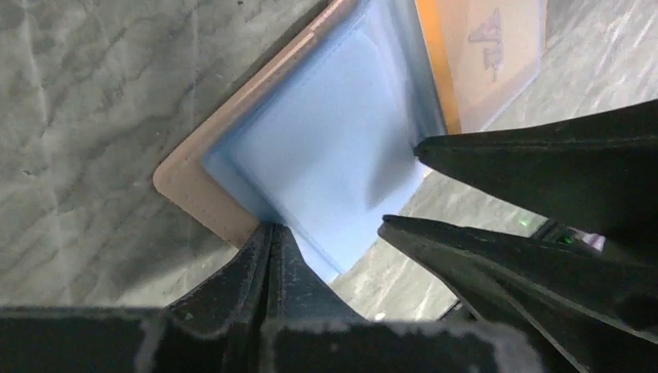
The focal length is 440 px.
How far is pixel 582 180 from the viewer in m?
0.15

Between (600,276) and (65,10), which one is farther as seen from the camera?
(600,276)

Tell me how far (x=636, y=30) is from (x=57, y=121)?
333 millimetres

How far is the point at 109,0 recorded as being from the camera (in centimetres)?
8.5

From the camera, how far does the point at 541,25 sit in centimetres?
19.1

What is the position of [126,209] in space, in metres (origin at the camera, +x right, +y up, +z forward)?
(-0.054, -0.006, 0.113)

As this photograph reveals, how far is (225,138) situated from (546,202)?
11.8 centimetres

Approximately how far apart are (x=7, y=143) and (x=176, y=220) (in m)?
0.05

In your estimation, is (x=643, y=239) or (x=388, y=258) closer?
(x=643, y=239)

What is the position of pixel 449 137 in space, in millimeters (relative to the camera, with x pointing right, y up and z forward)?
(44, 18, 167)

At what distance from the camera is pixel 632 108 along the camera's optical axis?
13.7 cm

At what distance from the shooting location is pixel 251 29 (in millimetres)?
110

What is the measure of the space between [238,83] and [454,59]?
83 mm

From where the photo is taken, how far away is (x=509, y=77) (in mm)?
191

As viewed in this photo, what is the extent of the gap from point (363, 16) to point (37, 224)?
0.10m

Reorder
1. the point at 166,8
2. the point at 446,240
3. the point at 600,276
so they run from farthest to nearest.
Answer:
the point at 446,240, the point at 600,276, the point at 166,8

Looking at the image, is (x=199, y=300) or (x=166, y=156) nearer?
(x=199, y=300)

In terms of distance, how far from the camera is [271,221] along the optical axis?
0.14 m

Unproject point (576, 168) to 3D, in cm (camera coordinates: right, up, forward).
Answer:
(7.7, 0.6, 14.5)

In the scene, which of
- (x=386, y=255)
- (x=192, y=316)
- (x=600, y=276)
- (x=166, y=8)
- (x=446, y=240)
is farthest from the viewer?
(x=386, y=255)

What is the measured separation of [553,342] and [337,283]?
9.4 cm

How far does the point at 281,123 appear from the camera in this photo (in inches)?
4.95

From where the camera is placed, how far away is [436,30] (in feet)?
0.48
